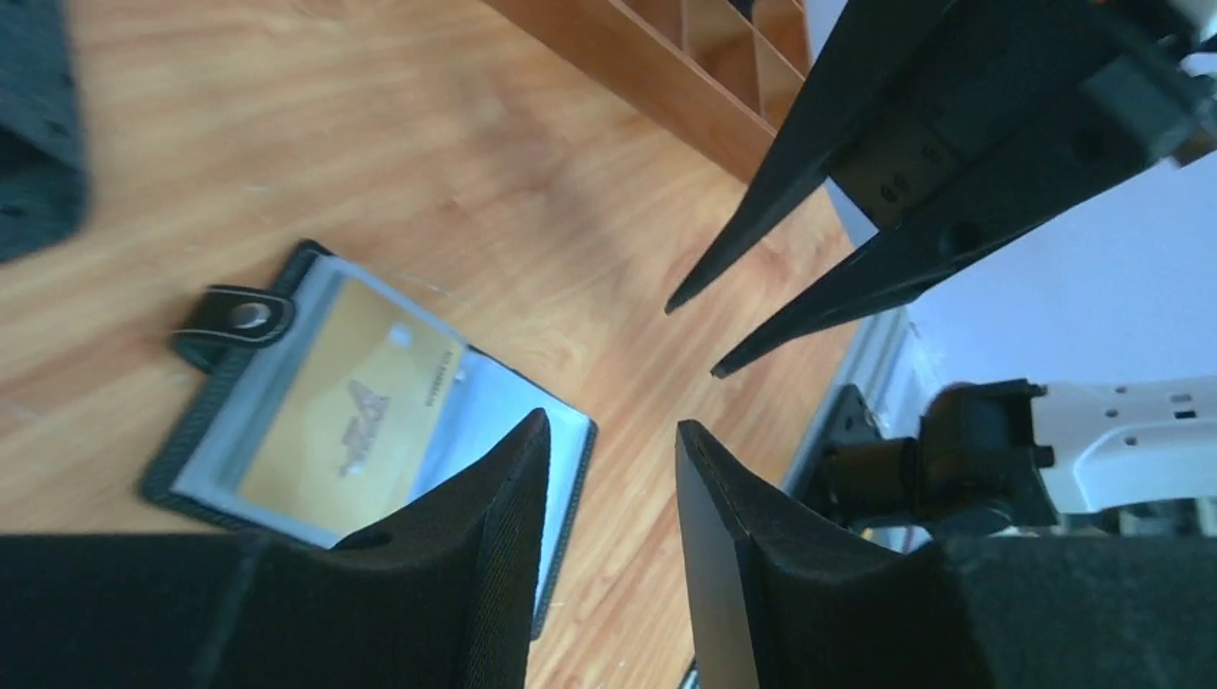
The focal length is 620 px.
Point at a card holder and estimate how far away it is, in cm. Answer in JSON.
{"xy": [243, 316], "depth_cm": 18.0}
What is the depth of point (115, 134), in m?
0.199
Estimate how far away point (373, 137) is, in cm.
26.6
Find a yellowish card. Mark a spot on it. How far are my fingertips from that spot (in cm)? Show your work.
Where the fingertips would meet: pixel (616, 428), depth: about 14.9 cm
Yellowish card: pixel (336, 465), depth: about 21.1 cm
Forward = object depth - fingertip depth = 21.1 - 14.9 = 6.2 cm
Right of the fingertips: about -9.6 cm
Down from the fingertips: about 2.1 cm
Straight-line distance = sqrt(forward^2 + right^2 + down^2) = sqrt(6.2^2 + (-9.6)^2 + 2.1^2) = 11.6 cm
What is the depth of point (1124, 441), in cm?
32.4
